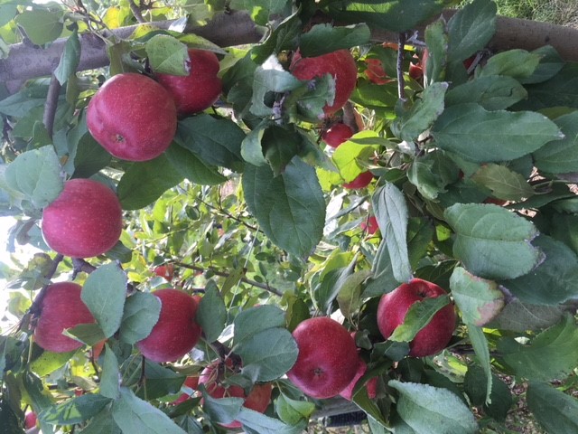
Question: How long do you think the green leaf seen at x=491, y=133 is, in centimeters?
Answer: 10.3 centimetres

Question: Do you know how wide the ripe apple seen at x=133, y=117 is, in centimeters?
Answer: 7.2 centimetres

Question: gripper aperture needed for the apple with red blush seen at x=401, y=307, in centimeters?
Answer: 7.3 centimetres

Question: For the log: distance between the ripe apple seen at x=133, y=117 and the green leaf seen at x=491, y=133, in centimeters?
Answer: 28.3 centimetres

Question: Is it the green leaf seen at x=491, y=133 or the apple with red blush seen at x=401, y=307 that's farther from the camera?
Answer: The apple with red blush

